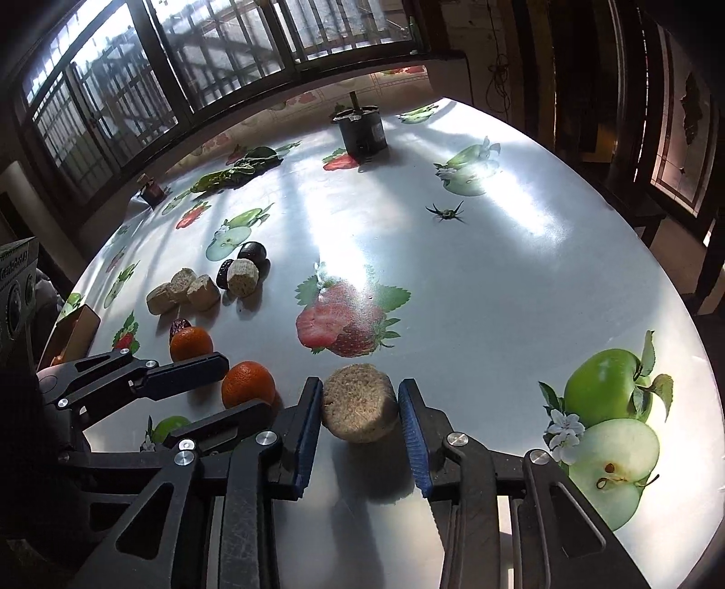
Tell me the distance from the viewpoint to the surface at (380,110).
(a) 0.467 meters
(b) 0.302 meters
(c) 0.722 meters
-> a
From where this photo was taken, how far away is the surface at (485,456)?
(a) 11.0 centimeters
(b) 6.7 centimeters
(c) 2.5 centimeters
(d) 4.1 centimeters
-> b
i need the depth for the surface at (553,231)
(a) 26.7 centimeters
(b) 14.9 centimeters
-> b
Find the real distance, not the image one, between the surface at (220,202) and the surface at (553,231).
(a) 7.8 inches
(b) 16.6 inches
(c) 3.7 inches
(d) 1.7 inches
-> b
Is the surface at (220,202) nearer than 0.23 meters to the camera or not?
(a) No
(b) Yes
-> a
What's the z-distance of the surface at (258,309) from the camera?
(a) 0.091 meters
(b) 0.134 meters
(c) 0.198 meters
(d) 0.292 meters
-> c
